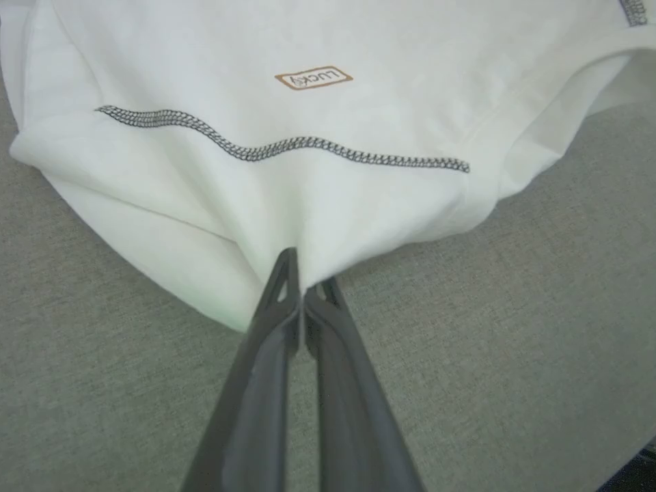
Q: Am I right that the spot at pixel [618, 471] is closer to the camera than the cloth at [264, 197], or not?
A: no
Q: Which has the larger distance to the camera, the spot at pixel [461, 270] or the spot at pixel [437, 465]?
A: The spot at pixel [461, 270] is the more distant one.
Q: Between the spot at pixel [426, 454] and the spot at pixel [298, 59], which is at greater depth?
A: I'd go with the spot at pixel [298, 59].
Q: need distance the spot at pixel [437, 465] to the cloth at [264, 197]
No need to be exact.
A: I get 14 centimeters.
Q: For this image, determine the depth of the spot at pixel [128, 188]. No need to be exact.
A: Roughly 14 centimeters.
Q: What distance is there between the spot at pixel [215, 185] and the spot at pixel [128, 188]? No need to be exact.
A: 4 centimeters
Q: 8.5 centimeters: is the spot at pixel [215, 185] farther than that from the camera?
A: yes
